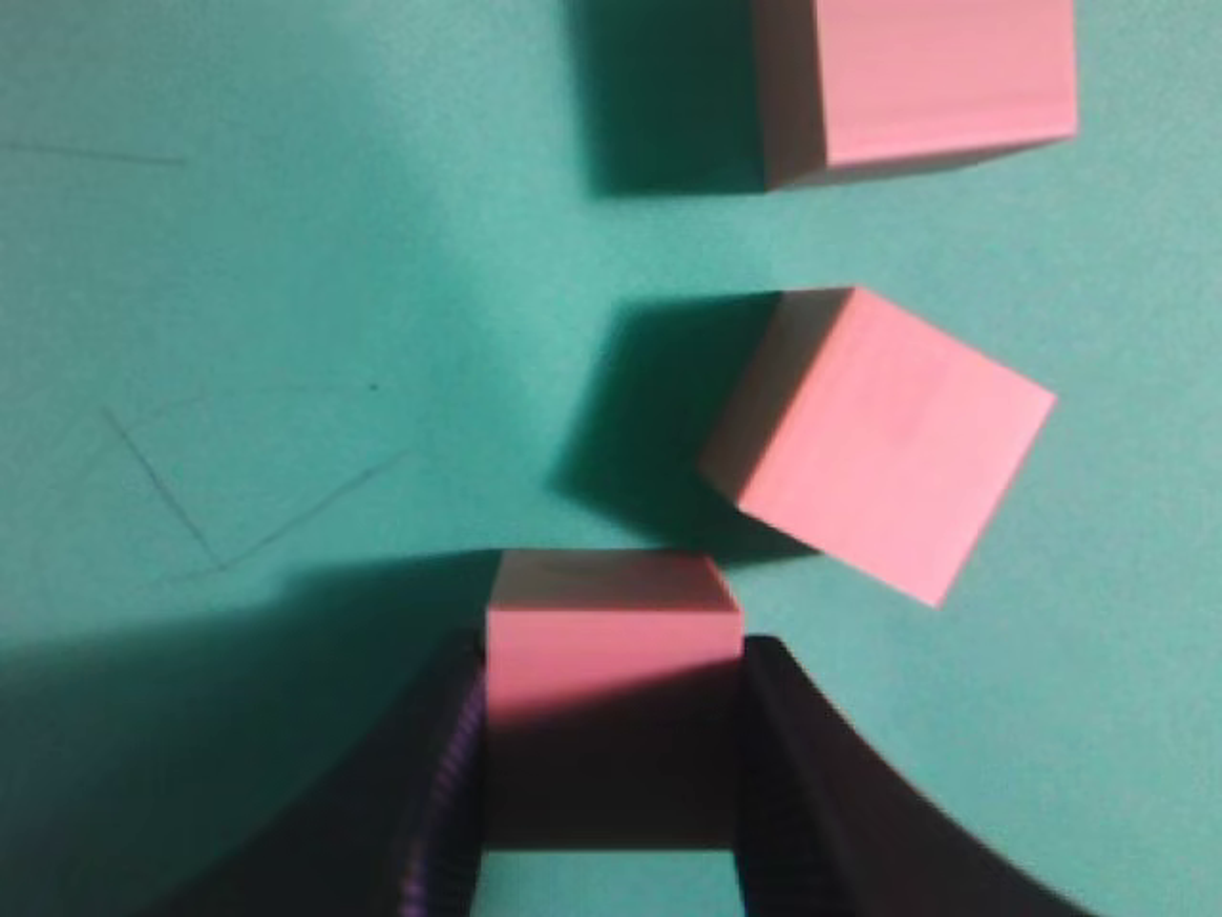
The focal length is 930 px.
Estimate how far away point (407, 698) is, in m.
0.097
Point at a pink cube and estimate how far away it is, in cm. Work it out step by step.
Location: (871, 438)
Endpoints: (748, 369), (996, 504)
Span in pixels = √((996 − 748)² + (504 − 369)²) = 282 px
Physical span ≈ 3.8 cm
Depth = focal length × physical span / span in pixels = 930 × 3.8 / 282 = 12.5 cm
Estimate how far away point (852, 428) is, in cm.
11.5
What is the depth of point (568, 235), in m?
0.137
